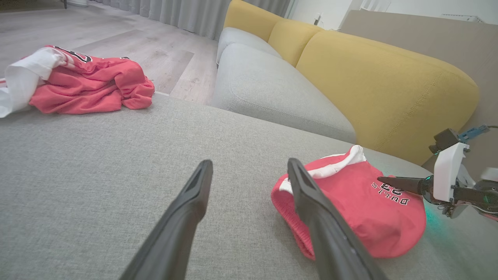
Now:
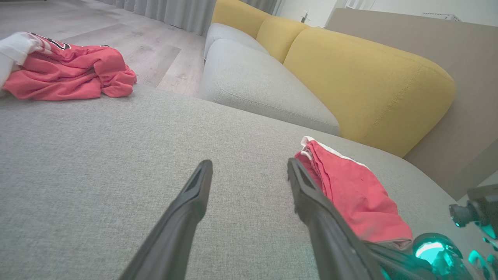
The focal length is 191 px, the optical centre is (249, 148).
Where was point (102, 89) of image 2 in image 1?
[122, 101]
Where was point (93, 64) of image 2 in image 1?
[114, 77]
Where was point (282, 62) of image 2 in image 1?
[295, 66]
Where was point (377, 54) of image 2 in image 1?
[395, 58]
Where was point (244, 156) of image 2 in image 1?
[262, 170]
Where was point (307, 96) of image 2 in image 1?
[321, 101]
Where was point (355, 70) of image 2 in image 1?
[372, 75]
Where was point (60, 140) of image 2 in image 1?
[84, 156]
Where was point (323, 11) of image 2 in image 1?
[336, 13]
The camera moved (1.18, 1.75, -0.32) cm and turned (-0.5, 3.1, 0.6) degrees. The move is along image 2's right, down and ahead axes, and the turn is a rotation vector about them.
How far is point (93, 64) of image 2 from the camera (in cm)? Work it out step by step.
Same point in image 1: (114, 77)
Lens distortion: too large to triangulate
Depth ≈ 29.3 cm
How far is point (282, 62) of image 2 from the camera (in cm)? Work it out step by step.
Same point in image 1: (295, 66)
Lens distortion: small
Without the rotation = (295, 66) rotated by (0.5, -3.1, -0.6) degrees = (283, 65)
Shift in y = 65 - 62 = 3 px, too small to triangulate
Depth ≈ 166.6 cm
